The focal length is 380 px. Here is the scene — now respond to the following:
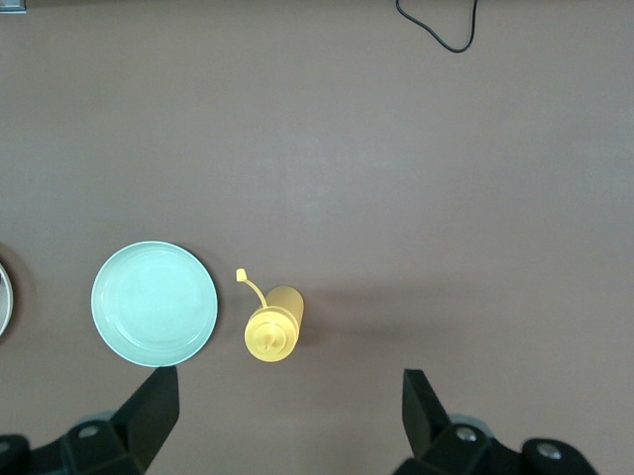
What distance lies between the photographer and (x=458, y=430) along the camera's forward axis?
106 millimetres

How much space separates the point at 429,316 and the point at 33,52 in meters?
0.75

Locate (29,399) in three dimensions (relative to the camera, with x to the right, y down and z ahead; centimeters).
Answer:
(-48.3, 26.7, 63.2)

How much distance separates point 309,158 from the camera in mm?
599

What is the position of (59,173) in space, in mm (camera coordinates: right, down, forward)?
(-416, -105, 608)

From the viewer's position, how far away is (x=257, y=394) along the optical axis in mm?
624

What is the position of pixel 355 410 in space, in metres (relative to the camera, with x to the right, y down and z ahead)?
(0.058, 0.279, 0.622)

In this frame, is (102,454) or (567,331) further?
(567,331)

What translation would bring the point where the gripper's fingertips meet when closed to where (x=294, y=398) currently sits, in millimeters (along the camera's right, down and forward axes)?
(-30, 200, 459)

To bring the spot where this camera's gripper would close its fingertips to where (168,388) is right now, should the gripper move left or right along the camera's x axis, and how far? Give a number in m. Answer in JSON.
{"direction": "left", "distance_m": 0.045}

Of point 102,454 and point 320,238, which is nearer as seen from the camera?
point 102,454

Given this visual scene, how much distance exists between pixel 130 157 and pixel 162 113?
8.8 centimetres

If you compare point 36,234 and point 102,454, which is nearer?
point 102,454

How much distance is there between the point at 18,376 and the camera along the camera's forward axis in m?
0.63

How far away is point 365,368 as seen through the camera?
61.7 centimetres

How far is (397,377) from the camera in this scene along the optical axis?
616 millimetres

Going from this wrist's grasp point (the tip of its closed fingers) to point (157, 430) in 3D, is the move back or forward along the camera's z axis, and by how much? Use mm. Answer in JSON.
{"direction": "back", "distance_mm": 33}

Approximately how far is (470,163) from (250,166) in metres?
0.34

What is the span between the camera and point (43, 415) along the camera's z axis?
63.3cm

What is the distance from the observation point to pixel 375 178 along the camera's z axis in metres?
0.60

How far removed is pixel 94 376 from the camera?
2.058 feet

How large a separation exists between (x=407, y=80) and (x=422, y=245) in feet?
0.84

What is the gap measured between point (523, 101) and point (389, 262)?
0.32m

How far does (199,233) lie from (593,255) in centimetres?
62.5

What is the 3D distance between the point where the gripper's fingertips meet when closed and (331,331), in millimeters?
460
